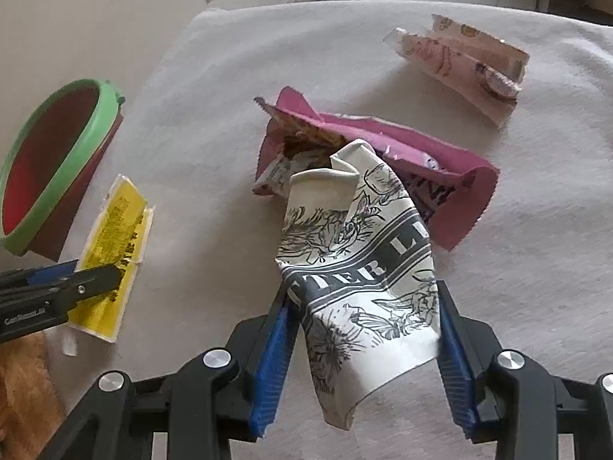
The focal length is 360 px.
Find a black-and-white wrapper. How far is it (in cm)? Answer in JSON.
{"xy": [356, 261], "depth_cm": 11.2}
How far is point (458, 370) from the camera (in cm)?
7.7
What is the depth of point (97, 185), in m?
0.294
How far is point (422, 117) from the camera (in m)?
0.257
